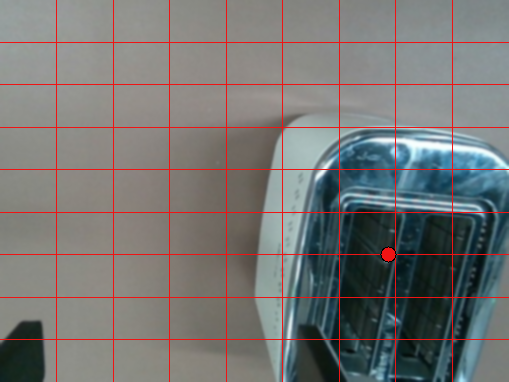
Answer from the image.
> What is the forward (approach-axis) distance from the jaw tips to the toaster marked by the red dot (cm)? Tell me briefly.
It's 15.2 cm.
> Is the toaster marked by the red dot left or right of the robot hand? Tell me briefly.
The toaster marked by the red dot? right.
